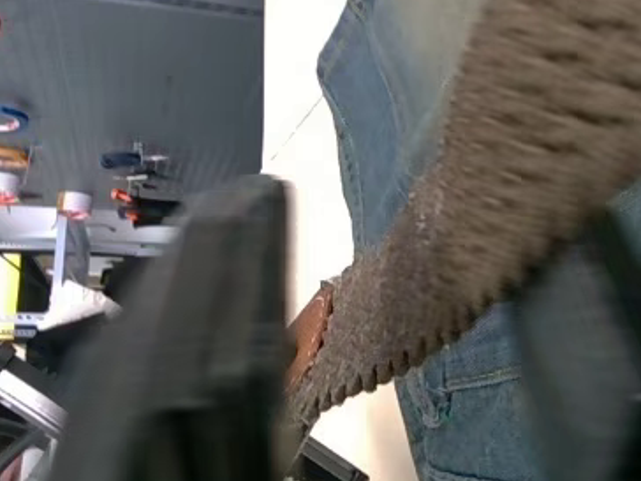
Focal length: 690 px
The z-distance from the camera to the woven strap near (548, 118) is 6 centimeters.
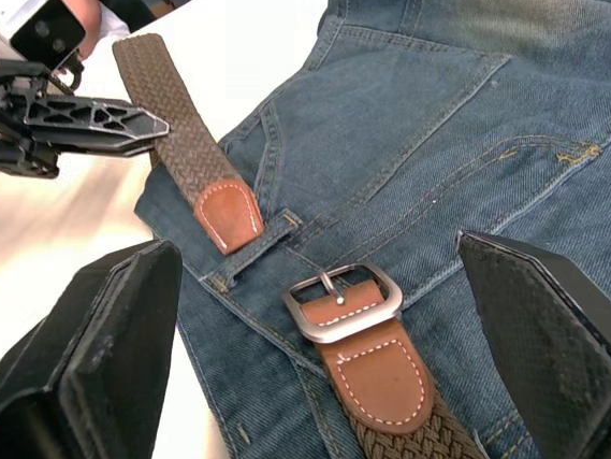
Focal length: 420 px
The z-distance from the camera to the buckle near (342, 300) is 16 centimeters.
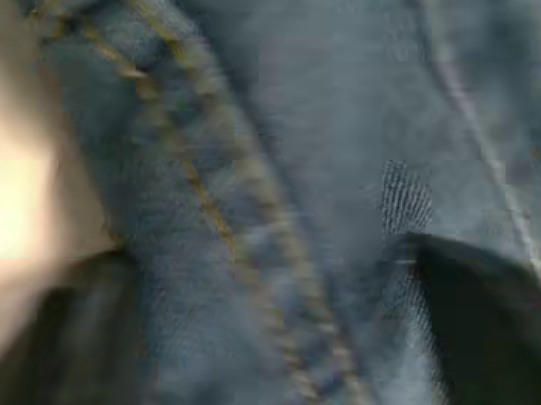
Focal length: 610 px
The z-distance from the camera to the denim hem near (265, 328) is 10 centimeters.
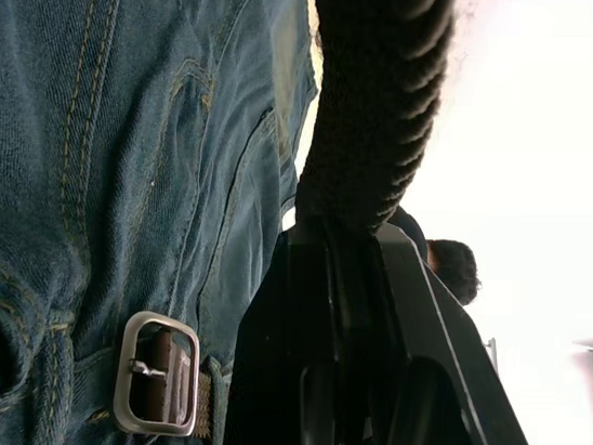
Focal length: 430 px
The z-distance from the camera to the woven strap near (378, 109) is 6 centimeters.
